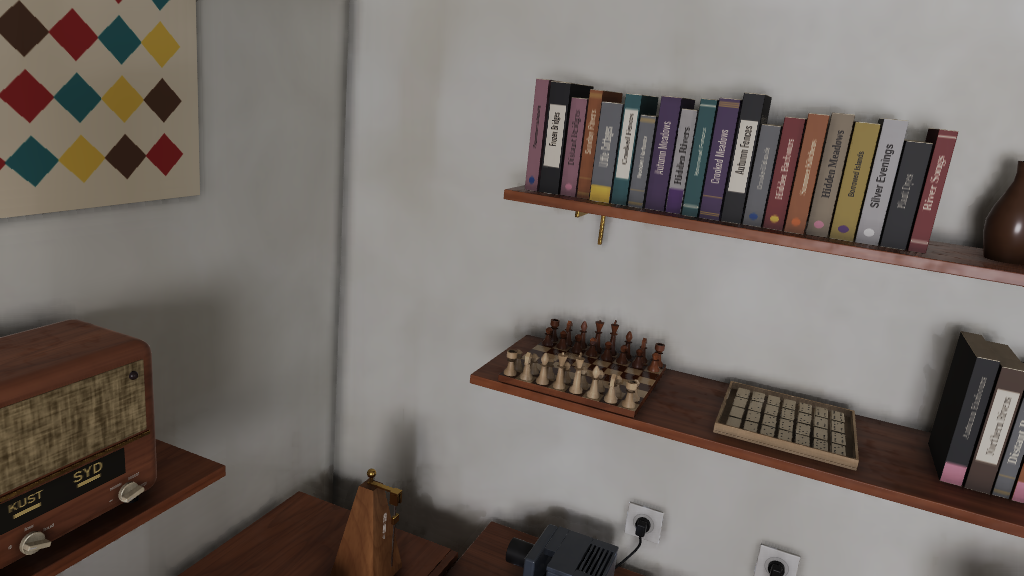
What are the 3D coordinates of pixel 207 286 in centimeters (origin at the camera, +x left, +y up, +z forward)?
(63.5, 0.3, 146.0)

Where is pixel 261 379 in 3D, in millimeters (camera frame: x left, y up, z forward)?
(598, -218, 1672)

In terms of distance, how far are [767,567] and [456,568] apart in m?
0.70

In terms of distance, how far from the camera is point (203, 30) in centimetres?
132.5

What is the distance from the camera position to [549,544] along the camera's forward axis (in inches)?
61.39

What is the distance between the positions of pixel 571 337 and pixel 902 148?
781 mm

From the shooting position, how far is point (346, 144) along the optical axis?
1.78 meters

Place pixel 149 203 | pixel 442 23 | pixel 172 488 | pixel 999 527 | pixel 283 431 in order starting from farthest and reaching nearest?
pixel 283 431 > pixel 442 23 > pixel 149 203 > pixel 172 488 > pixel 999 527

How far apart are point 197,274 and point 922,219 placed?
1.34m

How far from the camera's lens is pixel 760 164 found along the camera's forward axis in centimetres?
122.3

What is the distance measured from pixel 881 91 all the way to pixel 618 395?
741mm

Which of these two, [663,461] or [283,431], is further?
[283,431]

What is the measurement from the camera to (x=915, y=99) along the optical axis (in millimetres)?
1265

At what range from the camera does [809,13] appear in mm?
1304

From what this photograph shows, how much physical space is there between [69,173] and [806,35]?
4.307 feet

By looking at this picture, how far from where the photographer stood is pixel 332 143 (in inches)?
68.44

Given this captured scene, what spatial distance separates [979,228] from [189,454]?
4.944ft

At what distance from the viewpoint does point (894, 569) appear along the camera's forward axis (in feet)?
4.78

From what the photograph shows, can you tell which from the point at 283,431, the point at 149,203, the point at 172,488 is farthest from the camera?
the point at 283,431

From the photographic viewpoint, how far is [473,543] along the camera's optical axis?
1.71 m

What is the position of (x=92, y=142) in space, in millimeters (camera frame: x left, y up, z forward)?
(694, 241, 1159)

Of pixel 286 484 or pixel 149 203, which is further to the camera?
pixel 286 484
